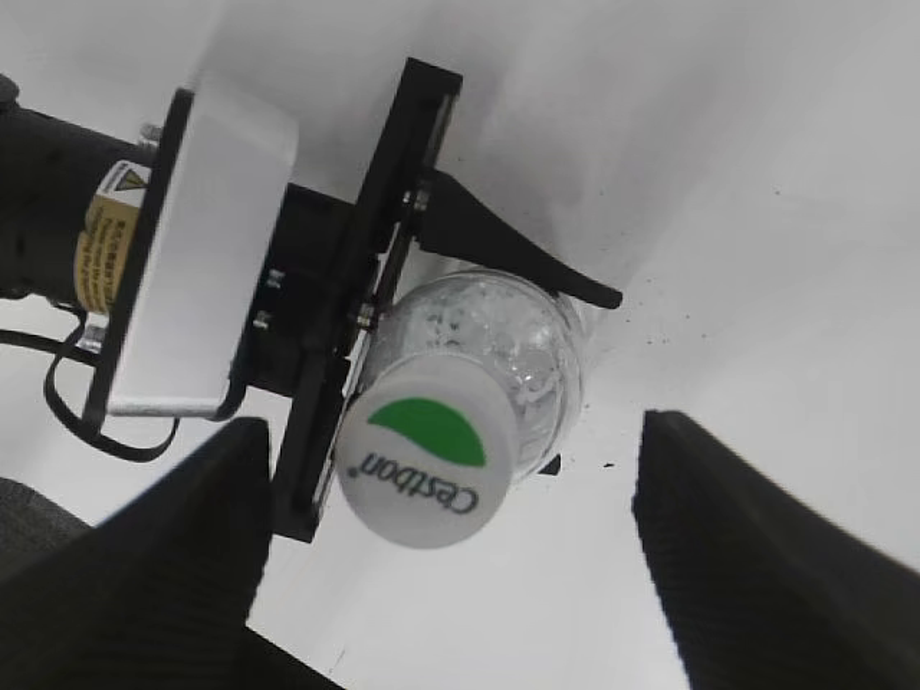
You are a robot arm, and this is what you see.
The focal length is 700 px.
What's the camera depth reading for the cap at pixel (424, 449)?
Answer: That's 0.120 m.
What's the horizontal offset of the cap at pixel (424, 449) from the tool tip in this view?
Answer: Best guess: 0.005 m left.
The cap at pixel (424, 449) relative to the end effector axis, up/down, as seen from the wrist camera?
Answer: Moving 0.003 m up aligns it.
